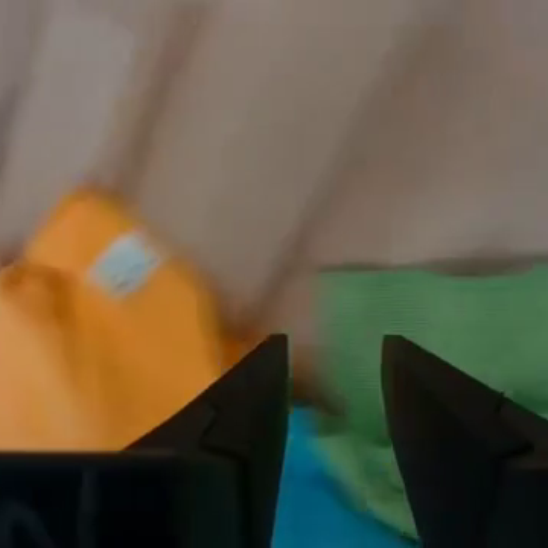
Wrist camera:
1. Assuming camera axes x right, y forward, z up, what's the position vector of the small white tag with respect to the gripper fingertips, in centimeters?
[-8.5, 11.1, 2.7]
